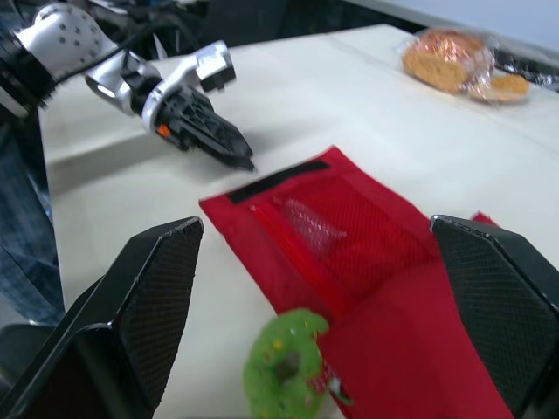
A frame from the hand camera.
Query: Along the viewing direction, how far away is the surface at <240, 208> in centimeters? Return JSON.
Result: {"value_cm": 34.6}
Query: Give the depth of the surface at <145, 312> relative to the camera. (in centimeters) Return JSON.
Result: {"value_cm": 6.3}
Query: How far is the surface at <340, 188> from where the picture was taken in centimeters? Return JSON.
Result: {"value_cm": 36.8}
